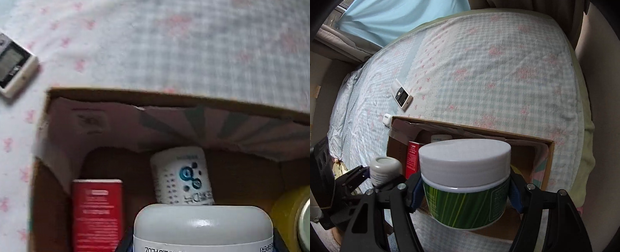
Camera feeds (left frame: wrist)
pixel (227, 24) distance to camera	35.3 cm
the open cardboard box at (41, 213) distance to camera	15.3 cm
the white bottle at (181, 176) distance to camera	21.8 cm
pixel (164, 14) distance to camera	34.7 cm
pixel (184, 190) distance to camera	21.4 cm
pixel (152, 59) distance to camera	31.9 cm
